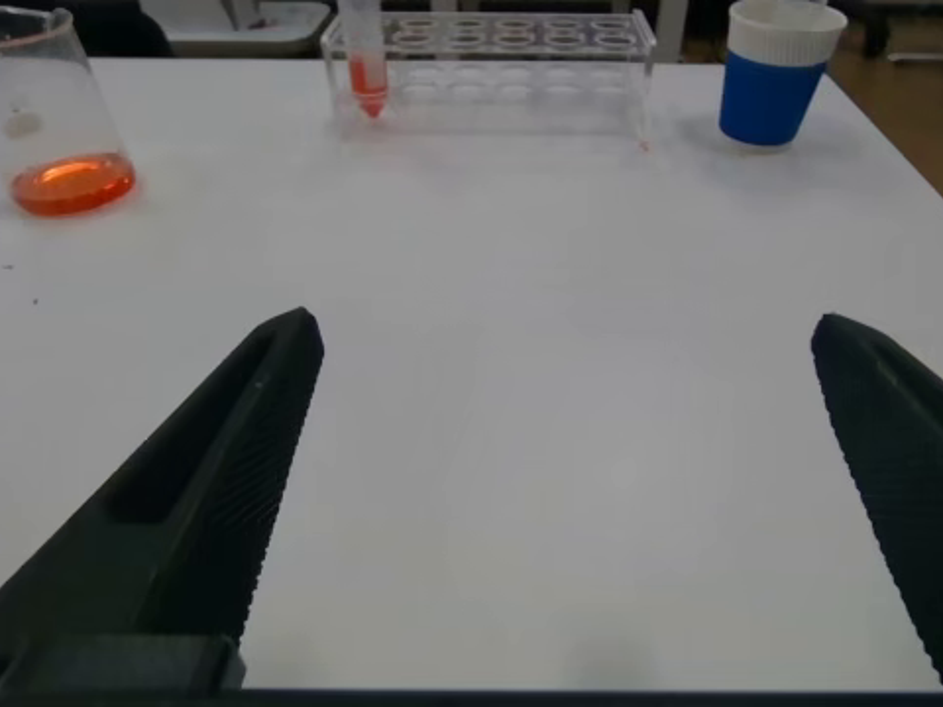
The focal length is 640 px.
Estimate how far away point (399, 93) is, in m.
0.488
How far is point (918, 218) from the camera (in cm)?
42.5
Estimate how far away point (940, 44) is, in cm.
288.3
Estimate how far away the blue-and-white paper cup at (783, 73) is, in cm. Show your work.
Actual size ≈ 6.3 cm
Edges: (728, 68), (820, 77)
Size in the image = √((820 - 728)² + (77 - 68)²) = 92 px
Depth = focal length · actual size / size in the image = 640 · 6.3 / 92 = 43.8 cm
